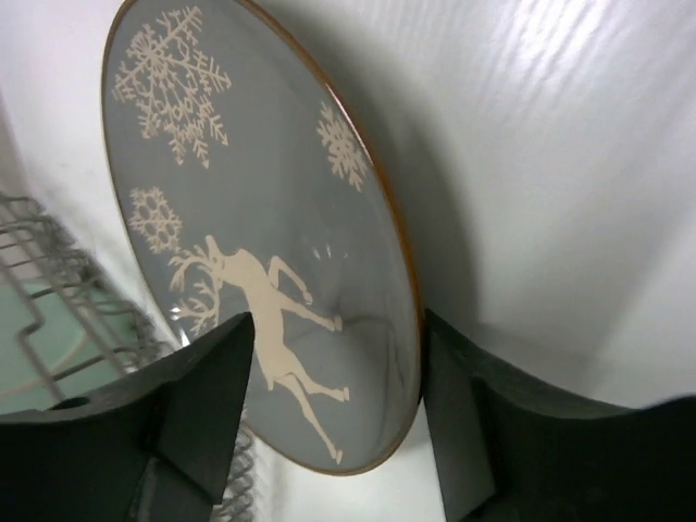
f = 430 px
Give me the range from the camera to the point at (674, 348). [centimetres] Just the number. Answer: 9.6
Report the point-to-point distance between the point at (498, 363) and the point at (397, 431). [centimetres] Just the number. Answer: 6.8
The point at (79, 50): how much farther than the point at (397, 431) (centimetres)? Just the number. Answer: 11.6
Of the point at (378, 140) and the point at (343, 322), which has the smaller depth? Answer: point at (378, 140)
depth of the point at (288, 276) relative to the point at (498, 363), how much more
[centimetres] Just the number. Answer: 7.9
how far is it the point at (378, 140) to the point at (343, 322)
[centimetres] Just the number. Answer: 6.6
